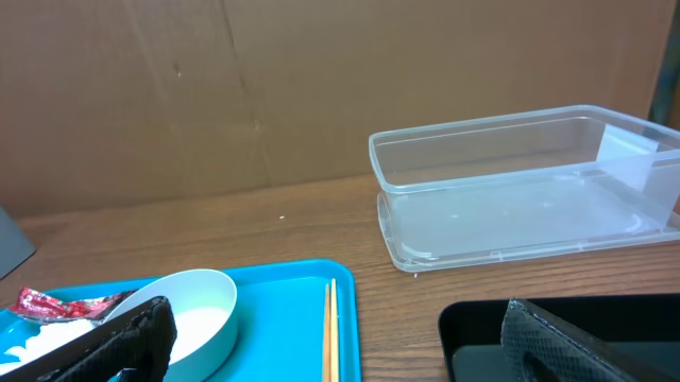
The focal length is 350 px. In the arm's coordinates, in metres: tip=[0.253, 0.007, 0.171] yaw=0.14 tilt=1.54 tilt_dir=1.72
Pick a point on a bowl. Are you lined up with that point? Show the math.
Bowl: pixel (199, 290)
Spot straight below the gripper: below the image
Error right in the image ≈ -0.170 m
Error up in the image ≈ 0.201 m
Image right, in the arm's axes = (cos(yaw), sin(yaw)) = (cos(0.14), sin(0.14)) = (0.990, 0.140)
Image up, in the arm's axes = (-sin(yaw), cos(yaw)) = (-0.140, 0.990)
Move = error right × image right + error up × image up = -0.170 × (0.990, 0.140) + 0.201 × (-0.140, 0.990) = (-0.196, 0.175) m
New position = tip + move = (0.253, 0.007) + (-0.196, 0.175) = (0.057, 0.182) m
Distance to move = √((-0.196)² + 0.175²) = 0.263 m
Lined up (within 0.02 m)? 0.263 ≥ 0.02, so no
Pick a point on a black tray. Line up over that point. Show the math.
Black tray: pixel (633, 322)
Spot straight below the gripper: below the image
Error right in the image ≈ 0.199 m
Error up in the image ≈ 0.116 m
Image right, in the arm's axes = (cos(yaw), sin(yaw)) = (cos(0.14), sin(0.14)) = (0.990, 0.140)
Image up, in the arm's axes = (-sin(yaw), cos(yaw)) = (-0.140, 0.990)
Move = error right × image right + error up × image up = 0.199 × (0.990, 0.140) + 0.116 × (-0.140, 0.990) = (0.181, 0.143) m
New position = tip + move = (0.253, 0.007) + (0.181, 0.143) = (0.434, 0.150) m
Distance to move = √(0.181² + 0.143²) = 0.231 m
Lined up before moving (within 0.02 m)? 0.231 ≥ 0.02, so no
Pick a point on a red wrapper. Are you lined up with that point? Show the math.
Red wrapper: pixel (38, 308)
Spot straight below the gripper: below the image
Error right in the image ≈ -0.350 m
Error up in the image ≈ 0.200 m
Image right, in the arm's axes = (cos(yaw), sin(yaw)) = (cos(0.14), sin(0.14)) = (0.990, 0.140)
Image up, in the arm's axes = (-sin(yaw), cos(yaw)) = (-0.140, 0.990)
Move = error right × image right + error up × image up = -0.350 × (0.990, 0.140) + 0.200 × (-0.140, 0.990) = (-0.374, 0.149) m
New position = tip + move = (0.253, 0.007) + (-0.374, 0.149) = (-0.121, 0.156) m
Distance to move = √((-0.374)² + 0.149²) = 0.403 m
Lined up (within 0.02 m)? 0.403 ≥ 0.02, so no
